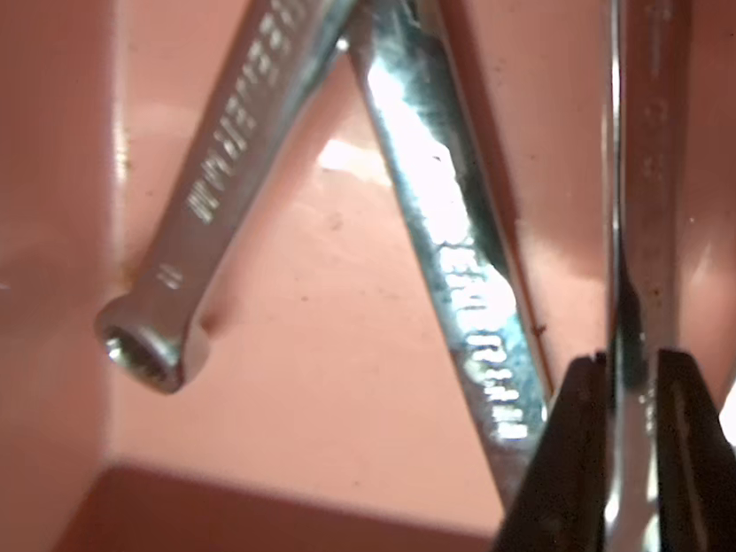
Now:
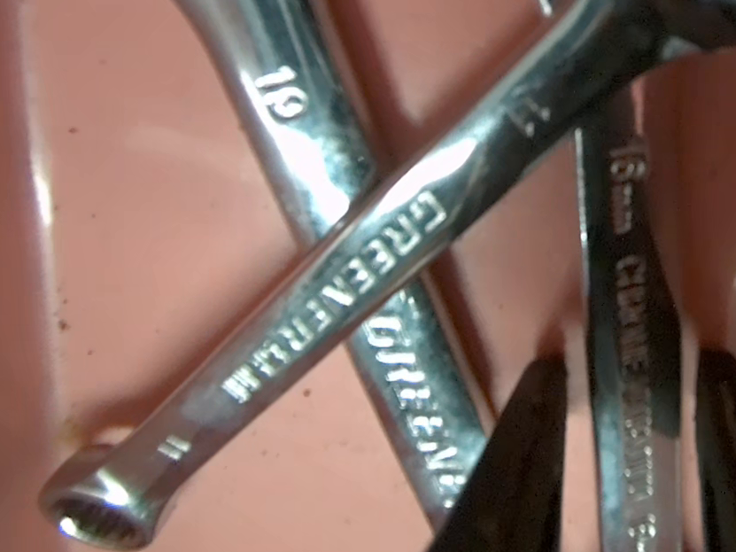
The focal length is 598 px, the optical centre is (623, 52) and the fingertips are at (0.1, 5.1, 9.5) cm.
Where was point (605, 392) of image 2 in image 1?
[624, 235]
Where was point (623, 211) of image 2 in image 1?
[649, 59]
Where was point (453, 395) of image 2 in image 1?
[483, 231]
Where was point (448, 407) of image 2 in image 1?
[478, 242]
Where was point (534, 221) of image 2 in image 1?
[567, 76]
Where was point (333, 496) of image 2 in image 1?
[365, 344]
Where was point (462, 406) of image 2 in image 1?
[489, 240]
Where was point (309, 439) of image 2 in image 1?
[347, 284]
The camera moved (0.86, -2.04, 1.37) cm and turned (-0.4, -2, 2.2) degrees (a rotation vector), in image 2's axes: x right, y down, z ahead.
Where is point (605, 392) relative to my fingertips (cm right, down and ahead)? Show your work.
In image 1: (624, 235)
Lens distortion: small
Without the rotation = (624, 235) rotated by (0.4, 2, -2.2) degrees = (652, 230)
Parallax in y = 230 - 392 = -162 px
Pixels from centre = 230 - 52 = 178 px
Depth = (focal length * move down - pixels from centre * move ahead) / parallax = (598 * (-2.04) - 178 * 1.37) / (-162) = (-1219.92 - 243.86) / (-162) = -1463.78 / (-162) = 9.0 cm
Right of the camera ≈ -0.3 cm
Down from the camera ≈ 4.8 cm
Offset = (right, down, depth) - fingertips = (-0.3, 4.8, 9.0) - (0.1, 5.1, 9.5) = (-0.4, -0.3, -0.5) cm
Would closing now pinch that exact spot? yes
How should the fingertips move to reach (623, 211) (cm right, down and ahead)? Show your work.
In image 1: (649, 59)
Lens distortion: small
Without the rotation = (649, 59) rotated by (0.4, 2, -2.2) degrees = (670, 53)
Parallax in y = 53 - 211 = -158 px
Pixels from centre = 53 - 52 = 1 px
Depth = (focal length * move down - pixels from centre * move ahead) / parallax = (598 * (-2.04) - 1 * 1.37) / (-158) = (-1219.92 - 1.37) / (-158) = -1221.29 / (-158) = 7.7 cm
Right of the camera ≈ 0.0 cm
Down from the camera ≈ 1.9 cm
Offset = (right, down, depth) - fingertips = (0.0, 1.9, 7.7) - (0.1, 5.1, 9.5) = (-0.1, -3.2, -1.8) cm
Would closing now pinch that exact spot? no
